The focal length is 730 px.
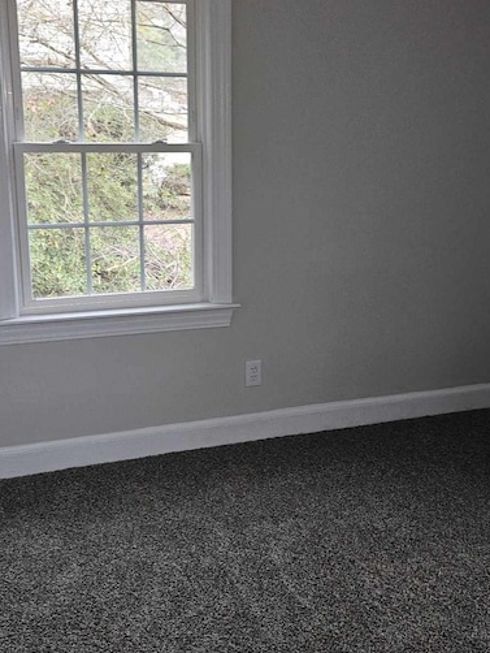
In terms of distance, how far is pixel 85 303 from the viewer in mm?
3092

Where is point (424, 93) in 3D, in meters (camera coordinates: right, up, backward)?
(0.82, 1.06, -3.21)

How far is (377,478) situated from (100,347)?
50.5 inches

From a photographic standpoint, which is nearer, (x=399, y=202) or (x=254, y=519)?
(x=254, y=519)

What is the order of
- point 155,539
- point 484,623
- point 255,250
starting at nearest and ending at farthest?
point 484,623 → point 155,539 → point 255,250

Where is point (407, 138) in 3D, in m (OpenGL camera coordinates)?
(0.74, 0.86, -3.26)

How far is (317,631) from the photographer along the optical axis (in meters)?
2.22

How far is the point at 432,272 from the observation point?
349 centimetres

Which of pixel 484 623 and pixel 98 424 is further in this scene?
pixel 98 424

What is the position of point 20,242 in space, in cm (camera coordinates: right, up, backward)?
(-88, 33, -293)

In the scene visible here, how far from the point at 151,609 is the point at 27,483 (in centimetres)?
98

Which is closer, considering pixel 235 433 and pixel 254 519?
pixel 254 519

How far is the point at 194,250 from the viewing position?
10.5 ft

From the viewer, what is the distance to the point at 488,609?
2295 millimetres

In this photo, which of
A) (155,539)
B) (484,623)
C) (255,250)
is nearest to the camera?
(484,623)

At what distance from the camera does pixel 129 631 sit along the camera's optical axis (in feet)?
7.38

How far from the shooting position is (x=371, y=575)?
247cm

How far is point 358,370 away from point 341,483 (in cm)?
66

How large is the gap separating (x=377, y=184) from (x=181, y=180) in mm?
896

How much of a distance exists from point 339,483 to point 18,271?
155 cm

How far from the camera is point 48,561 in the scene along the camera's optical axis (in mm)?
2590

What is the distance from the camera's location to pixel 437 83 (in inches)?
127

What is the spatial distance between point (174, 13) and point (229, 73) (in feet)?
1.05
